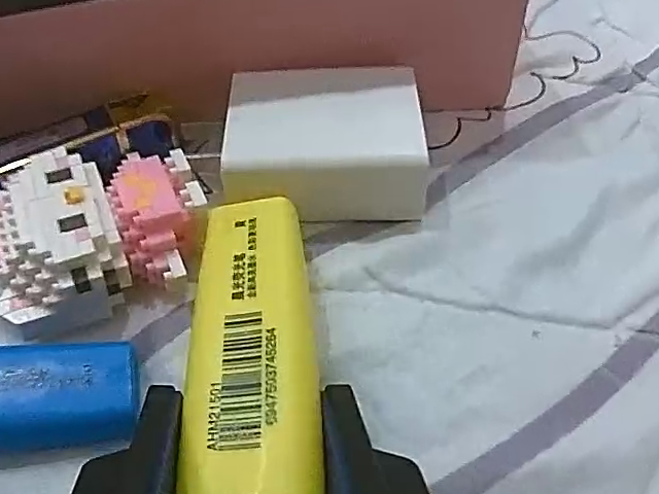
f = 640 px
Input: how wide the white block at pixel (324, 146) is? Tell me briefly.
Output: Just about 4.9 centimetres.
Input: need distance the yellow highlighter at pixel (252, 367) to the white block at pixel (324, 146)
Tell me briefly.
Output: I'd say 6.0 centimetres.
